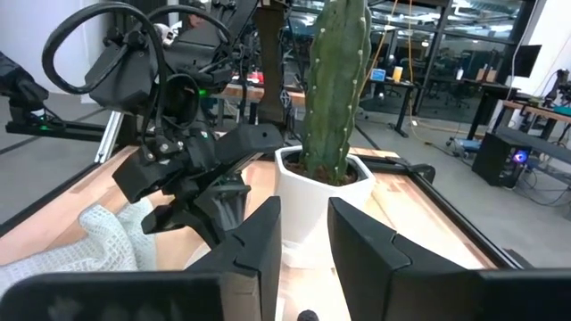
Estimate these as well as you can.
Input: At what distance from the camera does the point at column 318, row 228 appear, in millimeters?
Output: 390 mm
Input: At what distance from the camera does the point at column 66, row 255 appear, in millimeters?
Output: 360 mm
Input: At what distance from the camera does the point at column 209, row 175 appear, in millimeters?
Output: 279 mm
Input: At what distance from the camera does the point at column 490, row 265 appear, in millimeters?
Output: 466 mm
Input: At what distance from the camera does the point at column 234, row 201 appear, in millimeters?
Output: 280 mm
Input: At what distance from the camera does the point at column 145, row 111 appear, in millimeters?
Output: 254 mm
